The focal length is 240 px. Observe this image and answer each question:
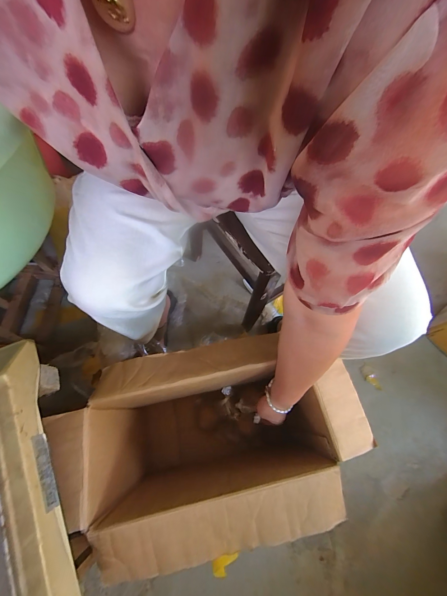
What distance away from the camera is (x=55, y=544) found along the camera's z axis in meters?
0.246

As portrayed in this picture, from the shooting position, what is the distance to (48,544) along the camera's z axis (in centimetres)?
23.8

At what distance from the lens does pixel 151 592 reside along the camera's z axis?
524 mm

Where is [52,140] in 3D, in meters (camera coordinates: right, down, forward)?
(-0.136, -0.126, 0.192)

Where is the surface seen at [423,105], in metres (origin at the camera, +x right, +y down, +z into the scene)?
(0.095, -0.091, 0.114)

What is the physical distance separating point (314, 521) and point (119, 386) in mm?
362

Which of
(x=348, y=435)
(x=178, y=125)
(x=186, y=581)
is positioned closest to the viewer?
(x=178, y=125)

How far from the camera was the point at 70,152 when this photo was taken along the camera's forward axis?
0.654ft

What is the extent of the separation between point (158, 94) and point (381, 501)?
89.8cm

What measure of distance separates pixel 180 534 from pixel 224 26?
0.516 meters

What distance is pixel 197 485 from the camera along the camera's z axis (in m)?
0.406

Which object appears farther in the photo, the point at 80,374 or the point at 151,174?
the point at 80,374

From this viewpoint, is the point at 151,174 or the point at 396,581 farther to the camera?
the point at 396,581

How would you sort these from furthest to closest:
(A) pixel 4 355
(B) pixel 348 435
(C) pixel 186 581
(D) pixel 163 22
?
(C) pixel 186 581 → (B) pixel 348 435 → (A) pixel 4 355 → (D) pixel 163 22

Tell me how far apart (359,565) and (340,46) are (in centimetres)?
88.9

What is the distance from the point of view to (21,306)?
2.555 feet

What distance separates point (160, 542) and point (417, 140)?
503mm

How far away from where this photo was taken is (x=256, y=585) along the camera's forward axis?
0.537 metres

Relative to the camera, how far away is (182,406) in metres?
0.682

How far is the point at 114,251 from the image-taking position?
0.317 metres

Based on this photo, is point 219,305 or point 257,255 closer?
point 257,255

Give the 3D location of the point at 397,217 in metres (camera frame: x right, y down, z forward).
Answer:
(0.114, -0.053, 0.158)

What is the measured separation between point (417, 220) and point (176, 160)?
17.9 cm
